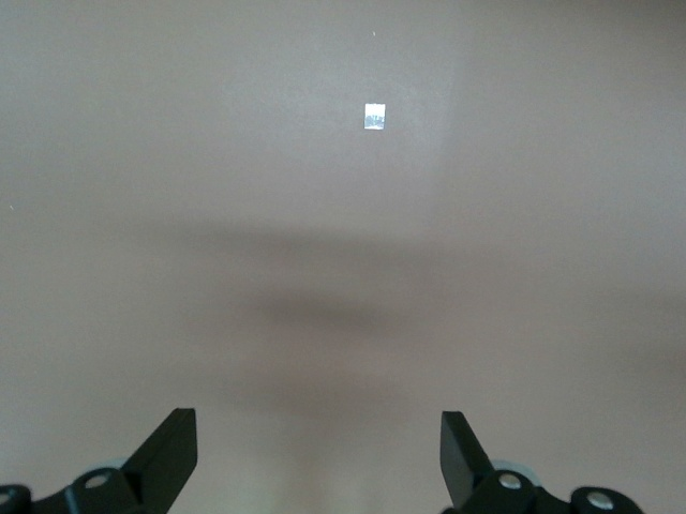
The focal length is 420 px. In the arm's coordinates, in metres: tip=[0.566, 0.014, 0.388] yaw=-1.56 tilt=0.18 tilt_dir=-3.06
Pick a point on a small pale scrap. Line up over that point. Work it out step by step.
Small pale scrap: pixel (375, 111)
Spot straight below the gripper: (334, 230)
Error right in the picture: about 0.054 m
Error up in the picture: about 0.145 m
Picture right, in the arm's axes = (cos(yaw), sin(yaw)) = (cos(-1.56), sin(-1.56)) = (0.011, -1.000)
Picture up, in the arm's axes = (-sin(yaw), cos(yaw)) = (1.000, 0.011)
Move = error right * picture right + error up * picture up = 0.054 * (0.011, -1.000) + 0.145 * (1.000, 0.011) = (0.146, -0.052) m
New position = tip + move = (0.566, 0.014) + (0.146, -0.052) = (0.712, -0.038) m
Distance to move = sqrt(0.146^2 + (-0.052)^2) = 0.155 m
Lined up to begin with (within 0.02 m)? 0.155 >= 0.02, so no
